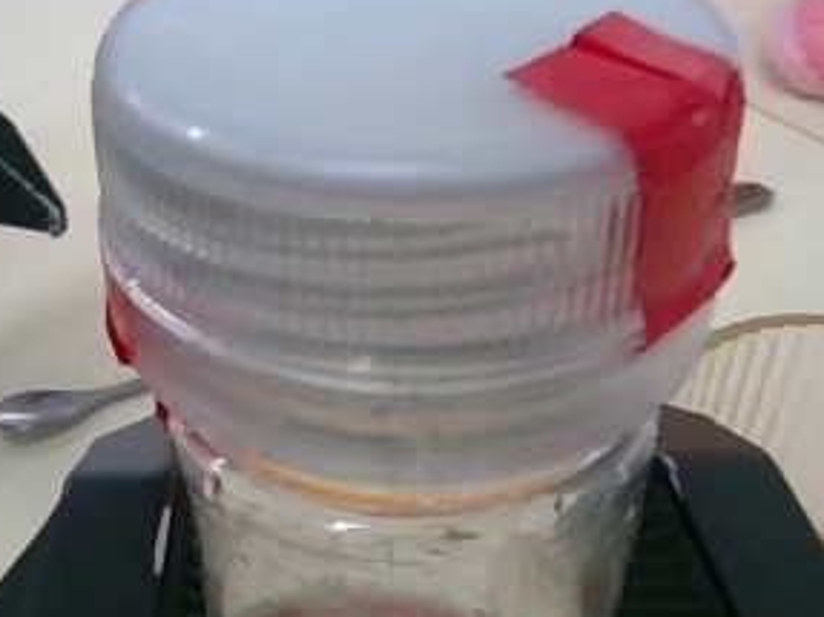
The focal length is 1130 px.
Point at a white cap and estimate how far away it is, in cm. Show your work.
Pixel: (371, 248)
Endpoints: (102, 173), (636, 230)
Apparent size = sqrt((636 - 102)^2 + (230 - 173)^2) = 537 px
True size ≈ 2.9 cm
Distance = focal length * true size / apparent size = 1130 * 2.9 / 537 = 6.1 cm
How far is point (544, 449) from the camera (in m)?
0.063
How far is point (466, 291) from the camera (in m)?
0.057
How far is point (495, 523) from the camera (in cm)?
6.6
